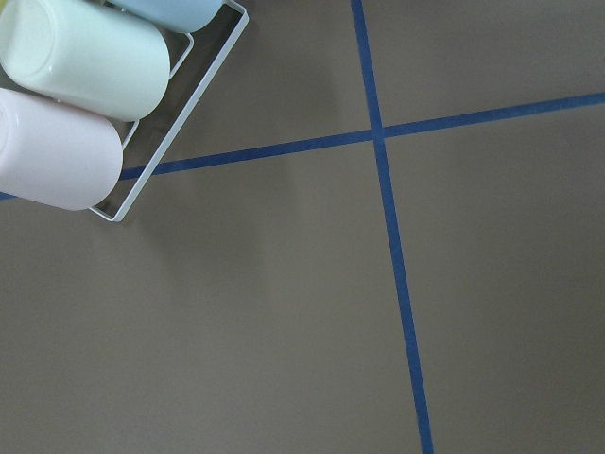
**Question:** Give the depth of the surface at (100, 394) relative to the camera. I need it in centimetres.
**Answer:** Around 40.1 centimetres.

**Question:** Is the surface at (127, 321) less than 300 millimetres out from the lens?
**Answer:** no

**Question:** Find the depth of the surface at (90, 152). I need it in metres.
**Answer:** Depth: 0.294 metres.

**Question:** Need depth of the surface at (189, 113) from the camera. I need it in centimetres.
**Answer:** Approximately 40.4 centimetres.

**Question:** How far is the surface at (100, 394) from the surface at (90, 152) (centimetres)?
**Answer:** Straight line: 23.3 centimetres.

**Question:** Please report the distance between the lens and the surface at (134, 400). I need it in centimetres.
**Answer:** It's 39.8 centimetres away.

